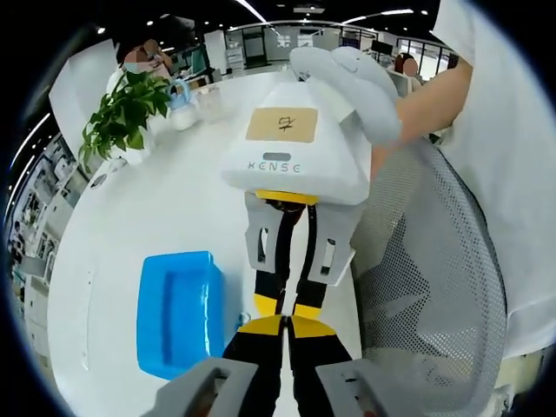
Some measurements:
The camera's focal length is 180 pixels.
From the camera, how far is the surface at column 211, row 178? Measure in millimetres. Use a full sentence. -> From where the picture was taken, the surface at column 211, row 178 is about 366 mm away.
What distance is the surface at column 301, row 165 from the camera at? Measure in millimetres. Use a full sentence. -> Looking through the camera, the surface at column 301, row 165 is about 56 mm away.
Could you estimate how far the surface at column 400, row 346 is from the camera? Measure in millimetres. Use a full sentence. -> In this image, the depth of the surface at column 400, row 346 is roughly 161 mm.
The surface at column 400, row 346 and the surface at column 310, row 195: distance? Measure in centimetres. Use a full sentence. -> In the real scene, the surface at column 400, row 346 and the surface at column 310, row 195 are separated by 22.7 cm, point to point.
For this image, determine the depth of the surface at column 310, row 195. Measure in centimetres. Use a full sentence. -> The surface at column 310, row 195 is at a depth of 6.9 cm.
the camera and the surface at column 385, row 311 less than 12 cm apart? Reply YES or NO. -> NO
